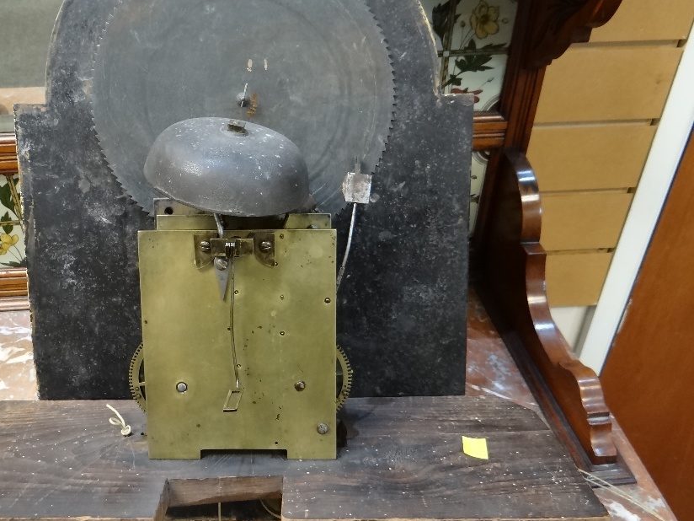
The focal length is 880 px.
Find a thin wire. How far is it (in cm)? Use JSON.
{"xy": [347, 248], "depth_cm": 63.3}
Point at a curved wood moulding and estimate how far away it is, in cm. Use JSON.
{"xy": [538, 326], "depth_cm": 73.1}
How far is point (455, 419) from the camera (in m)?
0.62
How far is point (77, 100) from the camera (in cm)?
62.8
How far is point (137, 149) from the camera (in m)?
0.63
